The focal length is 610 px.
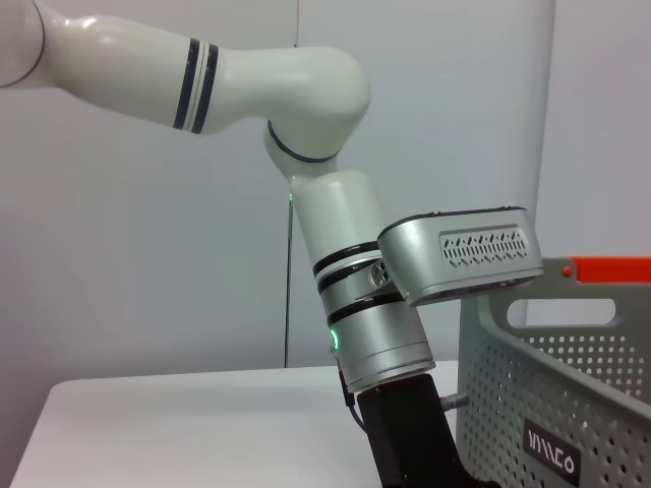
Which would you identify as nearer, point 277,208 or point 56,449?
point 56,449

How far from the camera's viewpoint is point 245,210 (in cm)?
80.3

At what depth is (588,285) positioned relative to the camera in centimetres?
55.7

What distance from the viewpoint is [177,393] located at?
701 mm

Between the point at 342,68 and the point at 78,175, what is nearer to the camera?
the point at 342,68

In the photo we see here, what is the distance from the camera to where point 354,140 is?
0.822 m

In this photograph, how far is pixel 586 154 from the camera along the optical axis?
77.7 centimetres

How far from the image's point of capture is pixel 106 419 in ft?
2.068

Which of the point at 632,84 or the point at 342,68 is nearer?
the point at 342,68

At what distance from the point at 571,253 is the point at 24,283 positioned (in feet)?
2.221

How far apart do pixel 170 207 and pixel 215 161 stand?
3.20 inches

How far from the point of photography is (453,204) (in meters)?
0.866

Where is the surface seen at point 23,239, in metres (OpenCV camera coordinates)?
(-0.362, -0.008, 0.730)

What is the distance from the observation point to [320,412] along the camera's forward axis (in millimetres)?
665

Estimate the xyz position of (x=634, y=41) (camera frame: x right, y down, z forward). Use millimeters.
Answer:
(344, -234, 708)

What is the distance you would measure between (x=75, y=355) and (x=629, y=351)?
0.620m

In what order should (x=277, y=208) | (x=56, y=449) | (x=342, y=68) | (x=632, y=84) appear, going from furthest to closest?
(x=277, y=208) > (x=632, y=84) > (x=56, y=449) > (x=342, y=68)

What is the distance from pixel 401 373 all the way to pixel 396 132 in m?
0.492

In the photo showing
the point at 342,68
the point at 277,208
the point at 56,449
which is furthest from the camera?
the point at 277,208

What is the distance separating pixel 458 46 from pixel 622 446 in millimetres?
633

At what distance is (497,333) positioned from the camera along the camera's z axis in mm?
420

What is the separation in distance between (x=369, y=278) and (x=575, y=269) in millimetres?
228

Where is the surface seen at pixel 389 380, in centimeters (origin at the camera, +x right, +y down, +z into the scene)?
(3.7, 8.9, 40.5)
